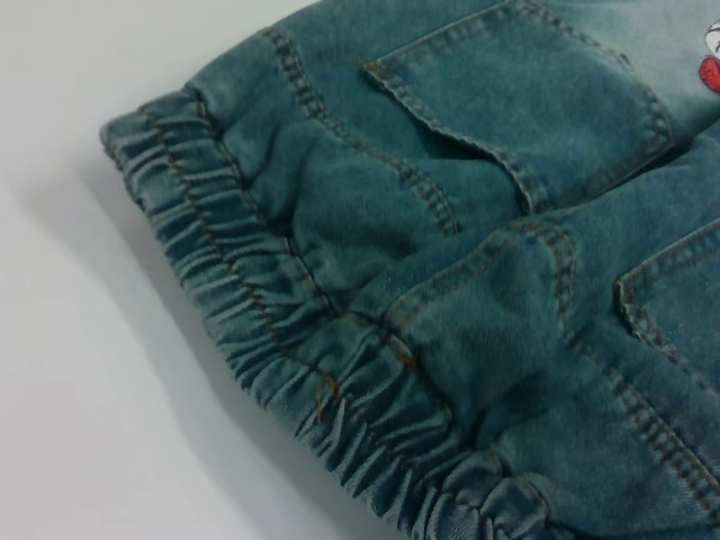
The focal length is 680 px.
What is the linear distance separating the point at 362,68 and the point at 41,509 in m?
0.223

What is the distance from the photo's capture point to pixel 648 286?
10.90 inches

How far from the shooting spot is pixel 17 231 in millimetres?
251

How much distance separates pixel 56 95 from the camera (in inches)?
11.35

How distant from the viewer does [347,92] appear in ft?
1.016

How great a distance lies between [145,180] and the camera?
256 millimetres

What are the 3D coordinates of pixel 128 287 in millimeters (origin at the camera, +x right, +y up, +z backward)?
(-81, -5, -248)

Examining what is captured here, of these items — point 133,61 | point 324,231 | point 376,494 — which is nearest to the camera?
point 376,494

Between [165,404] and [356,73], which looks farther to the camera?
[356,73]

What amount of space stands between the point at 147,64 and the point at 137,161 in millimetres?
73

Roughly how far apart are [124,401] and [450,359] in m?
0.109

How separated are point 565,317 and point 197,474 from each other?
13.9cm

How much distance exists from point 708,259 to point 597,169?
0.203ft

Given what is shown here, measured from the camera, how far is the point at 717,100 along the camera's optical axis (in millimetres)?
370

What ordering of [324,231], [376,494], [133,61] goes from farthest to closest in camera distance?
[133,61] → [324,231] → [376,494]

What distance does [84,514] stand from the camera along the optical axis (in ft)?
0.671

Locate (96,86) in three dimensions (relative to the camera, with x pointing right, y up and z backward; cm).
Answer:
(-10.9, 8.0, -29.5)

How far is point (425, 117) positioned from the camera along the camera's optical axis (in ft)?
1.027

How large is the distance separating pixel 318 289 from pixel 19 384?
10.3 cm

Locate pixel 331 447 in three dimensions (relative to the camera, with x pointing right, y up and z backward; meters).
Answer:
(-0.007, -0.055, -0.217)

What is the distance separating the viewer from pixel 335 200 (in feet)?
0.870

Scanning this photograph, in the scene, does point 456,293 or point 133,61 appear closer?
point 456,293

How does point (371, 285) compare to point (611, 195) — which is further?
point (611, 195)
